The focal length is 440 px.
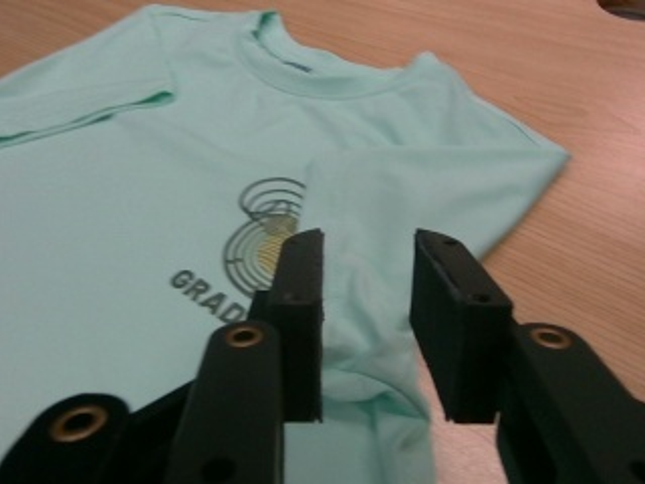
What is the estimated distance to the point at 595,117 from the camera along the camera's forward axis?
0.717 feet

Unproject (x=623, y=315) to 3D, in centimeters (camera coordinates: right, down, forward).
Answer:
(10.9, 2.7, 15.5)

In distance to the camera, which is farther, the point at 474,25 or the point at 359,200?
the point at 474,25

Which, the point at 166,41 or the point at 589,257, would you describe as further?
the point at 166,41

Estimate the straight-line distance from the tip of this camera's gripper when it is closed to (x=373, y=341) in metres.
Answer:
0.036

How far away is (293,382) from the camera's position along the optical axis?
0.254 feet

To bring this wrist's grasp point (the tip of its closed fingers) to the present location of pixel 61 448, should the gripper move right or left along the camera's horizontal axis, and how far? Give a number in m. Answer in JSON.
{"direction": "left", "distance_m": 0.042}

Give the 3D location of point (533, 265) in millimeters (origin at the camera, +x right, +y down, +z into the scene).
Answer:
(83, 9, 171)

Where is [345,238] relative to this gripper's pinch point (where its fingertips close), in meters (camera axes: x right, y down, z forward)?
(-0.001, -0.008, 0.066)

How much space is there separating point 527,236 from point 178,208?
0.504 ft

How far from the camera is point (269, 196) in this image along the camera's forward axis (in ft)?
0.665

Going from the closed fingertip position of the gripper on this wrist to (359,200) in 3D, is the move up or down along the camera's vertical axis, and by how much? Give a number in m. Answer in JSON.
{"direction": "up", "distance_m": 0.024}

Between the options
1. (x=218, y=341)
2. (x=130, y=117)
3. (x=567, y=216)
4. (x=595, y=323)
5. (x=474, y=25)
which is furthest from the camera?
(x=474, y=25)

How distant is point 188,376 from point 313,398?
91 mm

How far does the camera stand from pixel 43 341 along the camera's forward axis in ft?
0.552

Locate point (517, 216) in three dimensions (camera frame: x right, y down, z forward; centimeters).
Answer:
(8.3, -1.1, 18.6)

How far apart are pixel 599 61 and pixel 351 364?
0.234m

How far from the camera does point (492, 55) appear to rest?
10.14 inches

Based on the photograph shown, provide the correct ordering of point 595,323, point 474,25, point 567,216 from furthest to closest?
point 474,25, point 567,216, point 595,323

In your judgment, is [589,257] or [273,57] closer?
[589,257]

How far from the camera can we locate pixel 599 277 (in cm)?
16.5

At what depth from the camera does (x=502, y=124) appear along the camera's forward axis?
0.697 feet

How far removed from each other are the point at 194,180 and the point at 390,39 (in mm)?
158

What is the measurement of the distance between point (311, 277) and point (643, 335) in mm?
135

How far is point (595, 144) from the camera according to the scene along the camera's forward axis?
0.207 meters

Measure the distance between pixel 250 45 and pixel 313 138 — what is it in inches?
3.50

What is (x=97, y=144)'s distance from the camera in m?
0.237
